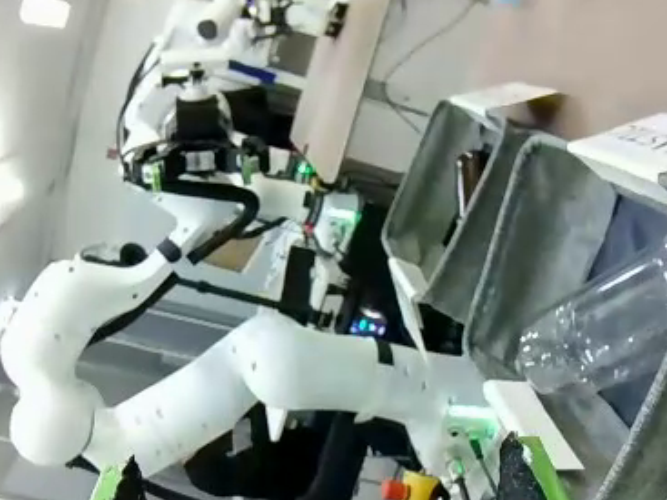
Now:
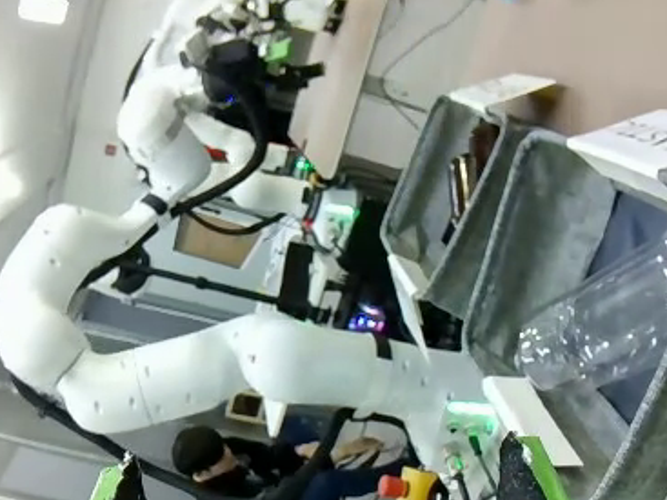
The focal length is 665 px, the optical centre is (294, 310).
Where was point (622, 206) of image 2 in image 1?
[623, 209]
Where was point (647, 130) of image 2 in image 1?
[648, 133]
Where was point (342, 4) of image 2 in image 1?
[343, 8]
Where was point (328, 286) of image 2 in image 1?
[329, 290]
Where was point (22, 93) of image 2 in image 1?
[24, 97]
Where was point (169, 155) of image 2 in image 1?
moved
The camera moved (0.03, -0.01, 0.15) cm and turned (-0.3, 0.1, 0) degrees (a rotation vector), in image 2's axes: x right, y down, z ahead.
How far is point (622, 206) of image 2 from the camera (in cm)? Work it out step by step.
In image 1: (623, 209)
Lens distortion: too large to triangulate
Depth ~ 54.6 cm
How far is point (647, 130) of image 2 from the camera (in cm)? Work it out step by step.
In image 1: (648, 133)
Lens distortion: too large to triangulate
Depth ~ 44.1 cm
